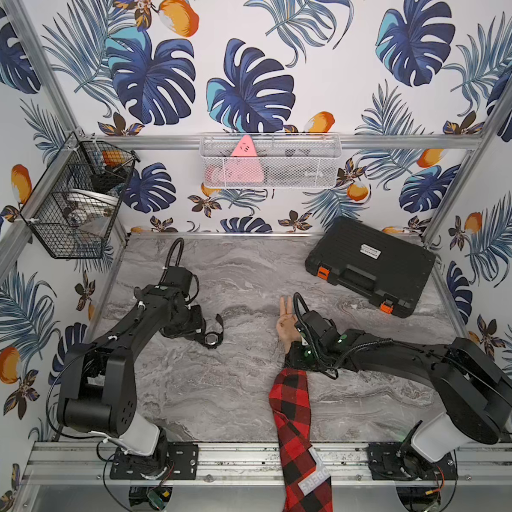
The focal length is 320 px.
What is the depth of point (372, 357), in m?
0.589
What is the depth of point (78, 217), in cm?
85.0
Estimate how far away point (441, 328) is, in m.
0.995
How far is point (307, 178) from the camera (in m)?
0.918
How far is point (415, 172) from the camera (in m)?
1.062
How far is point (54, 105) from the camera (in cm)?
84.9
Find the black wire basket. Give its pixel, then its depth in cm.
(69, 212), 85.8 cm
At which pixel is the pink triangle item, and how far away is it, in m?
(244, 161), 0.938 m
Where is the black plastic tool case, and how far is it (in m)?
(386, 268), 1.088 m
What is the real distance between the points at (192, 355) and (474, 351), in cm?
70.1
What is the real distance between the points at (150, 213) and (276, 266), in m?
0.521
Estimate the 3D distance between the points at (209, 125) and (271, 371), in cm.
73.1
